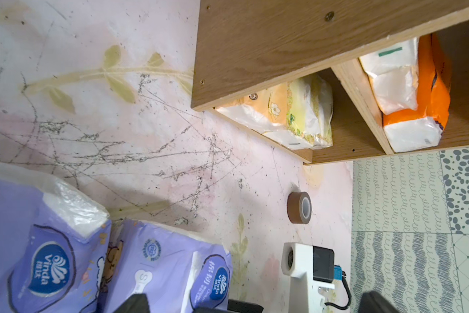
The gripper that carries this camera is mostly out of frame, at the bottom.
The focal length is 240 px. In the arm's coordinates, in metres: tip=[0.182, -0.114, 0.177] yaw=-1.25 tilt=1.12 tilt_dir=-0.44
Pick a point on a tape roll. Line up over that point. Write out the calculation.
Tape roll: pixel (299, 198)
Where the gripper would land: (106, 276)
Error right in the picture ≈ 0.329 m
Error up in the picture ≈ 0.084 m
Picture right, in the arm's axes = (cos(yaw), sin(yaw)) = (cos(-1.25), sin(-1.25)) = (0.315, -0.949)
Picture up, in the arm's axes = (-sin(yaw), cos(yaw)) = (0.949, 0.315)
Move = error right × picture right + error up × picture up = 0.329 × (0.315, -0.949) + 0.084 × (0.949, 0.315) = (0.183, -0.286) m
New position = tip + move = (0.182, -0.114) + (0.183, -0.286) = (0.365, -0.400) m
Distance to move = √(0.183² + (-0.286)²) = 0.340 m
Lined up to begin with (within 0.02 m)? 0.340 ≥ 0.02, so no
